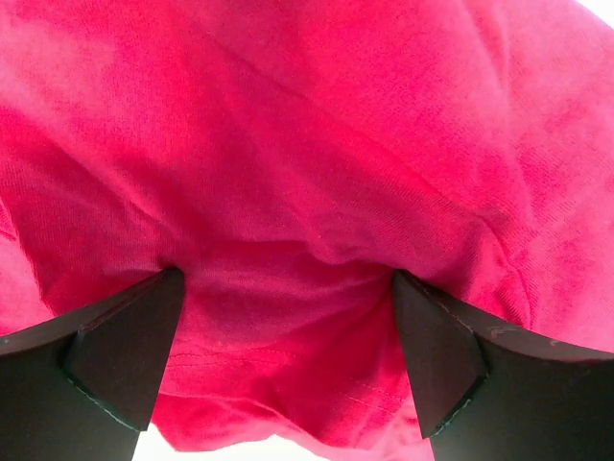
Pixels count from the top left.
how much distance between gripper fingers and the red cloth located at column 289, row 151
5.4 centimetres
